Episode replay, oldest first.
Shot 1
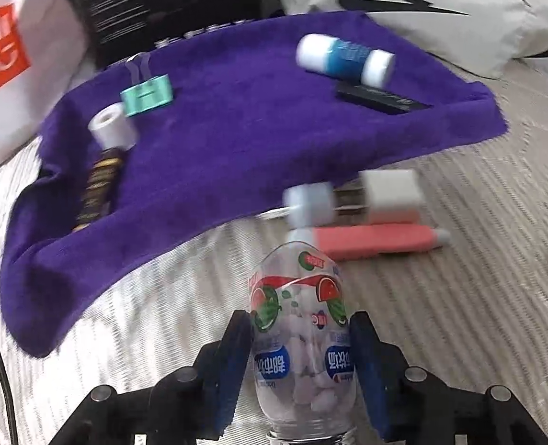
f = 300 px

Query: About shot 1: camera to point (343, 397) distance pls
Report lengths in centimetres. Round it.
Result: 8 centimetres
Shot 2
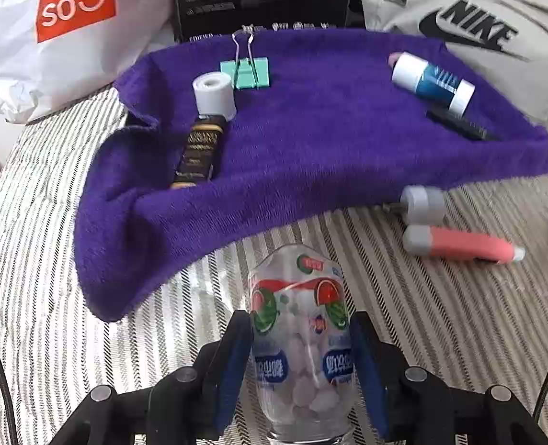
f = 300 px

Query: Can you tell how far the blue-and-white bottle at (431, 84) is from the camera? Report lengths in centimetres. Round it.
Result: 21 centimetres
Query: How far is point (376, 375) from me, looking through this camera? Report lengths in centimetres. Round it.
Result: 7 centimetres
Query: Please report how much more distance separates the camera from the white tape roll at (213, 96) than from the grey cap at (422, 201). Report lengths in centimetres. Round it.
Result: 4 centimetres
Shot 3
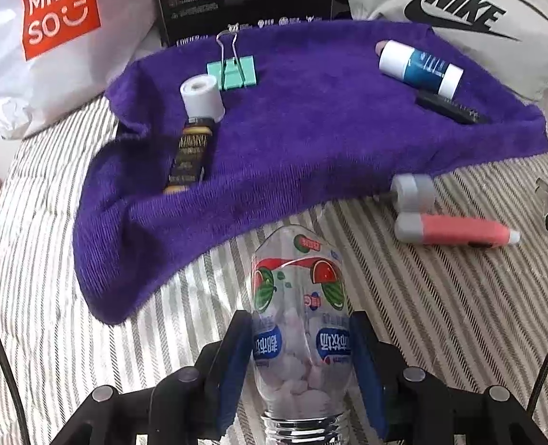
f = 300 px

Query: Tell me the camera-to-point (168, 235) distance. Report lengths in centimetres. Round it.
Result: 14 centimetres
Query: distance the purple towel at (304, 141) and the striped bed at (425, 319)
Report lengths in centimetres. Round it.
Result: 13 centimetres
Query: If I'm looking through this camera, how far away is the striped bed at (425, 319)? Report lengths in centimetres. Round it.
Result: 13 centimetres
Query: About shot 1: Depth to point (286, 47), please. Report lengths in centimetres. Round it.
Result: 27 centimetres
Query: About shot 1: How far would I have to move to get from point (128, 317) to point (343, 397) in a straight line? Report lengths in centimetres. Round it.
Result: 12 centimetres
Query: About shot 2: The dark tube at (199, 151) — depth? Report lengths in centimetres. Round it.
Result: 18 centimetres
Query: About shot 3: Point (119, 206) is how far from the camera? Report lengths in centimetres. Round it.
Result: 13 centimetres
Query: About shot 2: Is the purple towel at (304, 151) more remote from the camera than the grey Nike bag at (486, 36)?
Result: No
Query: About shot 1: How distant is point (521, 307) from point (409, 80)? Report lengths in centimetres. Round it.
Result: 21 centimetres
